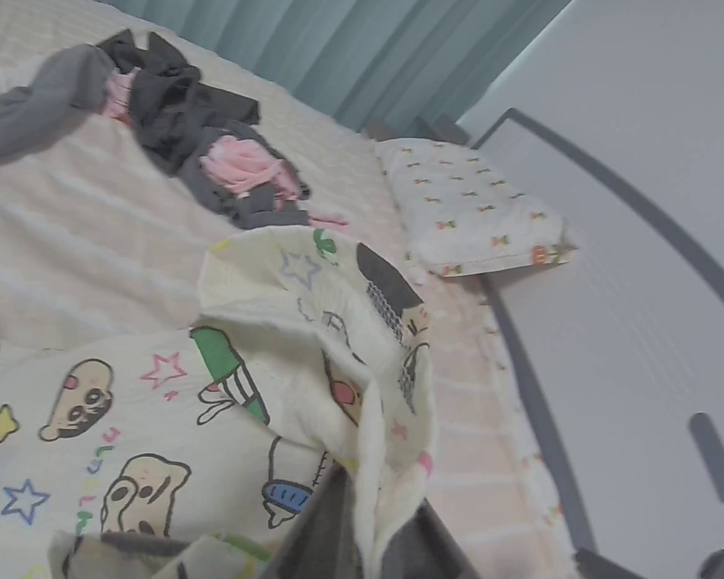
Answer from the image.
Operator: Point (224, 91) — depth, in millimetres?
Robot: 622 mm
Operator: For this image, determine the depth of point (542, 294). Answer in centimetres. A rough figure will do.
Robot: 70 cm
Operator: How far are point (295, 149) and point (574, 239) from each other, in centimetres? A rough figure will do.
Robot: 69 cm
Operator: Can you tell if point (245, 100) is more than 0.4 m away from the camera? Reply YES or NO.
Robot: YES
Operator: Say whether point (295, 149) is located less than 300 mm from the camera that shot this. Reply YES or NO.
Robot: NO
